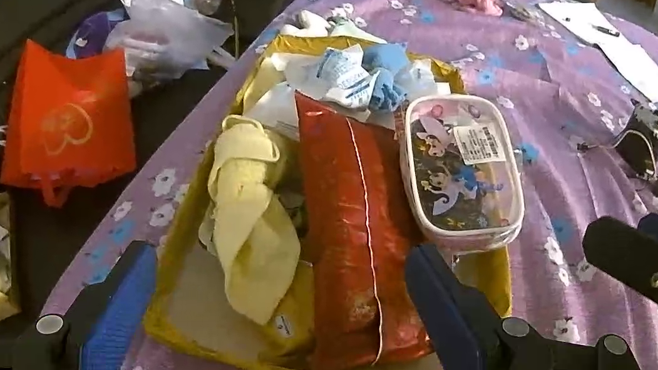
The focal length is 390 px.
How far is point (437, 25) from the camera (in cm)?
51.1
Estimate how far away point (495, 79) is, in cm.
40.1
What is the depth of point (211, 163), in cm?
24.2
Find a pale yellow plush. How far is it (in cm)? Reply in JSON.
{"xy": [249, 233], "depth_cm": 19.7}
